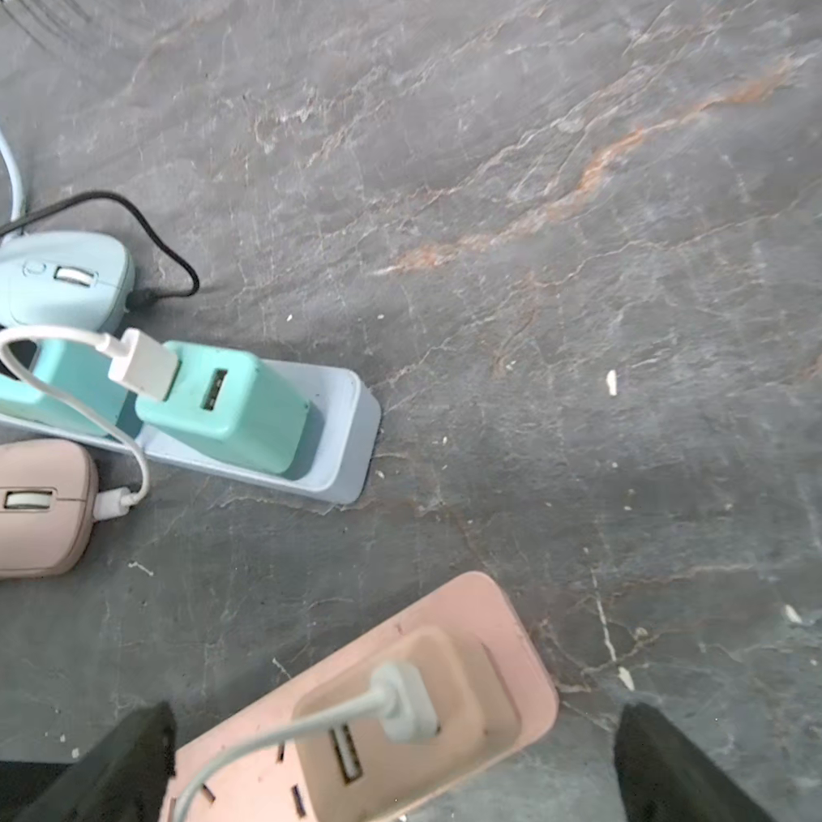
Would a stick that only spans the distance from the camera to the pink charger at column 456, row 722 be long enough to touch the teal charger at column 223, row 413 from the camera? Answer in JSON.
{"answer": "no"}
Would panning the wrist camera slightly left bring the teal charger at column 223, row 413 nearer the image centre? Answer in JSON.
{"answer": "yes"}
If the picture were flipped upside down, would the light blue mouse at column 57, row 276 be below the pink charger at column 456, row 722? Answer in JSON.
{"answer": "yes"}
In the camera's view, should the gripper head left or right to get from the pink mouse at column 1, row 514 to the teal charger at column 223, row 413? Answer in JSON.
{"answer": "right"}
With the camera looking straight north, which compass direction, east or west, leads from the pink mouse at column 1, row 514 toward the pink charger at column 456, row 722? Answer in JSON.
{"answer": "east"}
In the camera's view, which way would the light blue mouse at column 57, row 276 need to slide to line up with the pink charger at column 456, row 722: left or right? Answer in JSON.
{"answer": "right"}
